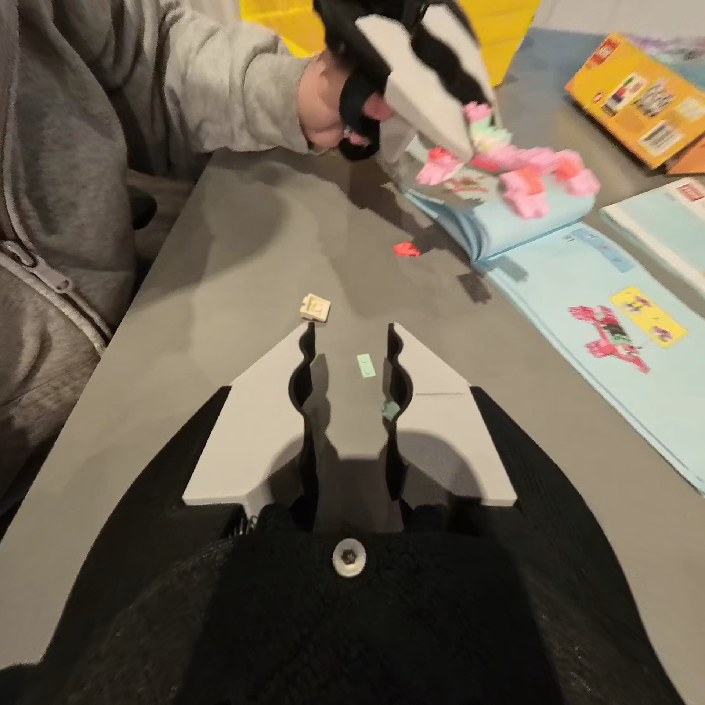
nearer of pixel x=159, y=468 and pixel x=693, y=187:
pixel x=159, y=468
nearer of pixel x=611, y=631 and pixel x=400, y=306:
pixel x=611, y=631
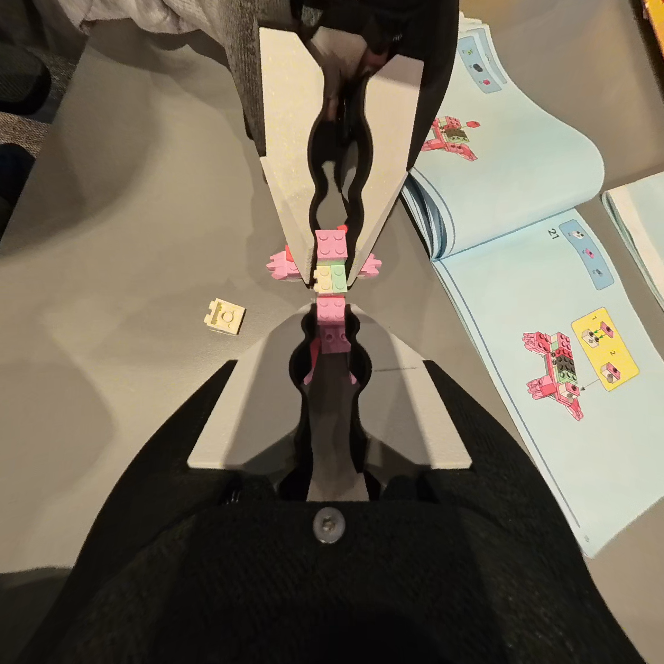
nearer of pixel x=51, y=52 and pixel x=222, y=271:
pixel x=222, y=271
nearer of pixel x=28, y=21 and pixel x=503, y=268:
pixel x=503, y=268
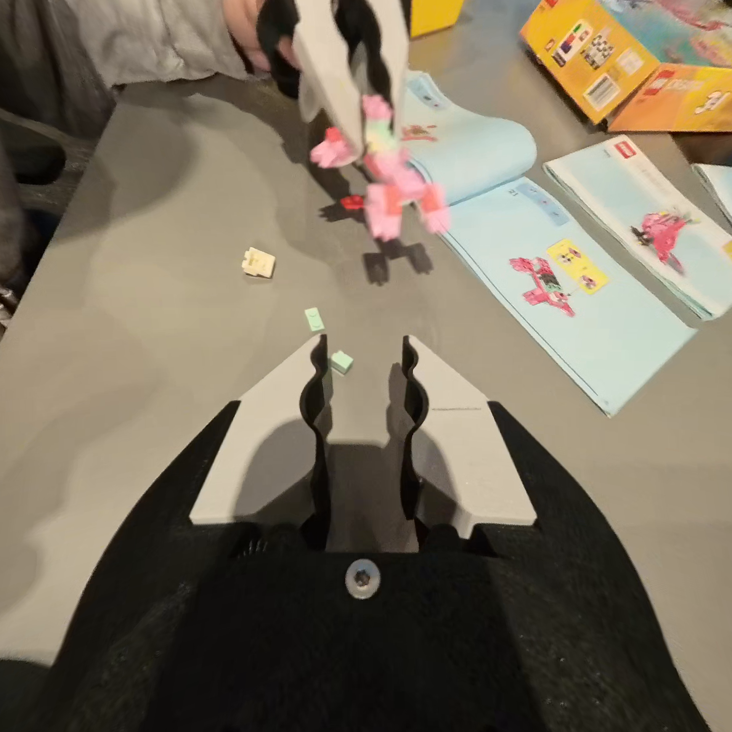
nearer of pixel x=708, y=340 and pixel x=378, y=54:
pixel x=378, y=54
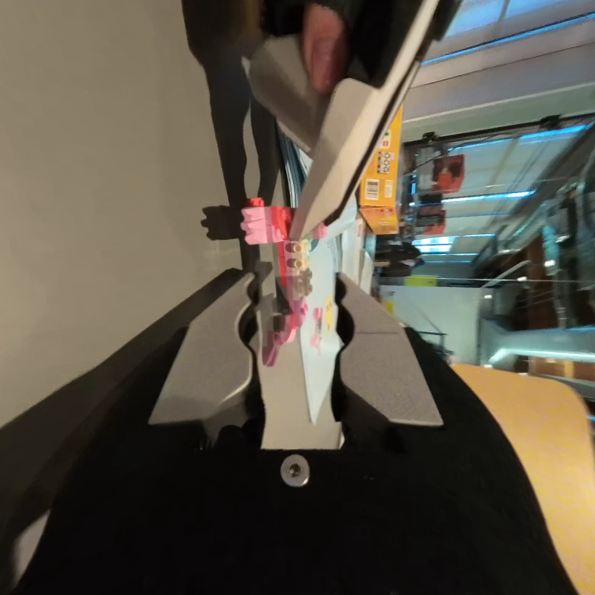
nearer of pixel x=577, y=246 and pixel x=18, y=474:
pixel x=18, y=474
